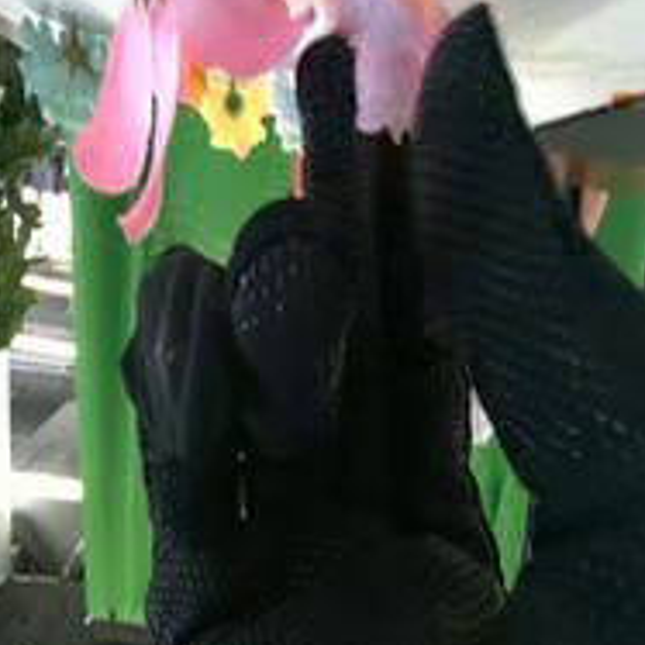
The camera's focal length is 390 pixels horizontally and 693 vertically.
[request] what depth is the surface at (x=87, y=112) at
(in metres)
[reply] 0.179 metres.
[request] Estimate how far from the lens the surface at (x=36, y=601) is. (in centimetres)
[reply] 276.1 centimetres.
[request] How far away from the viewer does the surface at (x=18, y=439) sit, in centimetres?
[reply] 299.8 centimetres.
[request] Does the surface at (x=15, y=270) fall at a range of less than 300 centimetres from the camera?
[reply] Yes.
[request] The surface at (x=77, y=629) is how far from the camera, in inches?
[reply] 104.6 inches.
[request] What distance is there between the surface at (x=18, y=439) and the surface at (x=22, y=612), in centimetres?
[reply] 74.2 centimetres.
